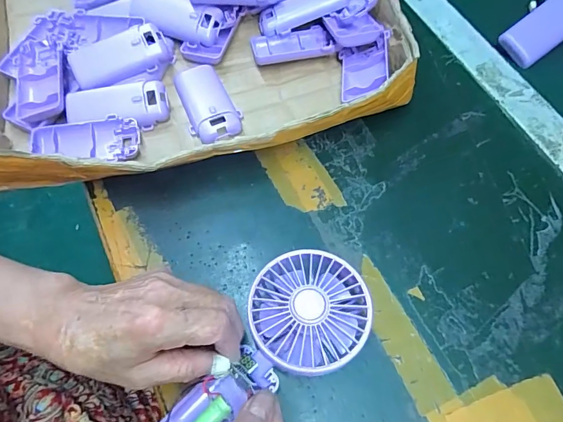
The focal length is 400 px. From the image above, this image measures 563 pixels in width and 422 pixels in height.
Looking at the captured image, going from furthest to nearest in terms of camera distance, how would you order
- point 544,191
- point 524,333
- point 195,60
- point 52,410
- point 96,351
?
1. point 195,60
2. point 544,191
3. point 524,333
4. point 52,410
5. point 96,351

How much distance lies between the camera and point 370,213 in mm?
363

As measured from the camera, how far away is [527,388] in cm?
30.6

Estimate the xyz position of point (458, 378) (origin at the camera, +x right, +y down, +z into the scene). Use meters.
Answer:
(0.134, 0.126, 0.309)

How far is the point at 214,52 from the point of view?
42.0 cm

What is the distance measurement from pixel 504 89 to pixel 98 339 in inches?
16.76

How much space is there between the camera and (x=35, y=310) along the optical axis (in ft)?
0.815

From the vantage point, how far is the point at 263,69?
1.382 ft

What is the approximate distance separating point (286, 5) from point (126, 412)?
43.0 centimetres

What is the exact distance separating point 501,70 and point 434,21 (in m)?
0.093

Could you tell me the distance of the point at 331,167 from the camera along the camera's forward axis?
381 millimetres

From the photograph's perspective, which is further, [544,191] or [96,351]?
[544,191]

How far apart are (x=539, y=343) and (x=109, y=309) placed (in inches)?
12.55

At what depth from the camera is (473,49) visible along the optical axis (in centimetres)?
43.5

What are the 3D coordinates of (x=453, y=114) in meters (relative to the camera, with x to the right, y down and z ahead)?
(0.172, -0.097, 0.408)

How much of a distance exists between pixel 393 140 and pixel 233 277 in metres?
0.201

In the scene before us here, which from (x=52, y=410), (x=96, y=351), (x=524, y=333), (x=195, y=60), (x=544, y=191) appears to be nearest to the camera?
(x=96, y=351)

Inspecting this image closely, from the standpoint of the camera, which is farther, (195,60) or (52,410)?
(195,60)

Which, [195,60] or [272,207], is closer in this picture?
[272,207]

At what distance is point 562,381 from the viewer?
0.310m

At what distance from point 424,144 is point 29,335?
0.357 meters

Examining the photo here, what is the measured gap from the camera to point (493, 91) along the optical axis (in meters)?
0.413

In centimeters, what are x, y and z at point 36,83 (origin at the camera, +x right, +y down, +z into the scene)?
(-24.0, -12.4, 38.7)
